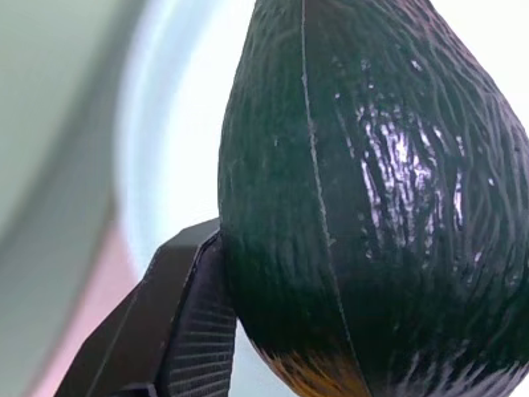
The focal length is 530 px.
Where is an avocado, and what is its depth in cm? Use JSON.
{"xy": [387, 225], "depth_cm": 6.4}
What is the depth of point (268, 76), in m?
0.074
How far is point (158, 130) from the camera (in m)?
0.135
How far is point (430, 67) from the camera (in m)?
0.074
